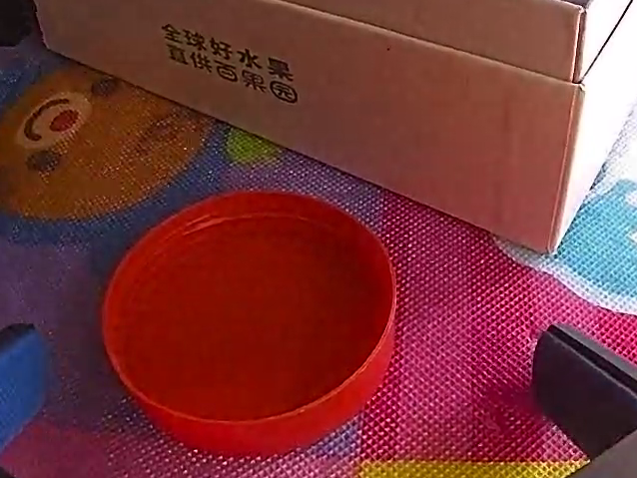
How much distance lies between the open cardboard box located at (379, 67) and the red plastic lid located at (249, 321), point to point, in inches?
2.6 inches.
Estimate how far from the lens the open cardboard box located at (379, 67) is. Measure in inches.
6.9 inches.
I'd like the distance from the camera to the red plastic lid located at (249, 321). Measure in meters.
0.164 meters.
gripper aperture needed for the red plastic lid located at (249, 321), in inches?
2.5 inches.
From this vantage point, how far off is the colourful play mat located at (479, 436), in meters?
0.143 meters.
